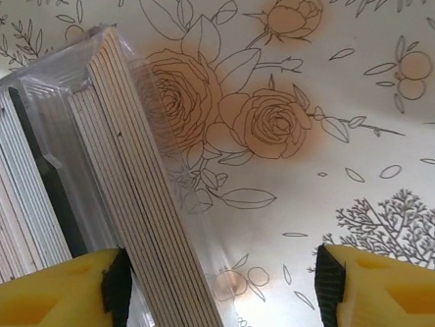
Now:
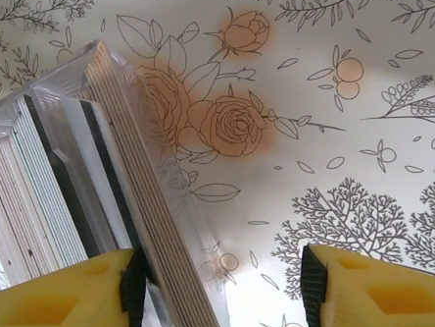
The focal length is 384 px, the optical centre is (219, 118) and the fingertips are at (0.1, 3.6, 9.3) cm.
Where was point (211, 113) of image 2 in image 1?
[246, 108]
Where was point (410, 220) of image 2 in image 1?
out of view
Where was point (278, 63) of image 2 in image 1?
[331, 53]
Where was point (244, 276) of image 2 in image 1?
[275, 293]
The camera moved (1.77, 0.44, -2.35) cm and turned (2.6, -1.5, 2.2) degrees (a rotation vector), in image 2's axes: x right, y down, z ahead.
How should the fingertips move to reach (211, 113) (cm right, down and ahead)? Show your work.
Match in image 1: (246, 108)
Lens distortion: small
Corrected for the turn = (246, 108) rotated by (-2.6, 1.5, -2.2) degrees = (256, 124)
Parallax in x = 256 - 211 = 45 px
Pixels from centre = 256 - 219 = 37 px
Depth = (focal length × move right - pixels from centre × move ahead) / parallax = (384 × 1.77 - 37 × (-2.35)) / 45 = (679.68 - (-86.95)) / 45 = 766.63 / 45 = 17.0 cm
Right of the camera = (x - centre x) × depth / focal length = (211 - 219) × 17.0 / 384 = -0.4 cm
Down from the camera = (y - centre y) × depth / focal length = (113 - 118) × 17.0 / 384 = -0.2 cm
From the fingertips = (right, down, depth) - fingertips = (-0.4, -0.2, 17.0) - (0.1, 3.6, 9.3) = (-0.5, -3.8, 7.7) cm
Would the fingertips close on that exact spot? no
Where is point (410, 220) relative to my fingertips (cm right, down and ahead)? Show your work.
Match in image 1: out of view, so can't triangulate
Depth ≈ 15.1 cm
Right of the camera = (x - centre x) × depth / focal length = (410 - 219) × 15.1 / 384 = 7.5 cm
Down from the camera = (y - centre y) × depth / focal length = (220 - 118) × 15.1 / 384 = 4.0 cm
From the fingertips = (right, down, depth) - fingertips = (7.5, 4.0, 15.1) - (0.1, 3.6, 9.3) = (7.4, 0.4, 5.8) cm
Would the fingertips close on that exact spot? no
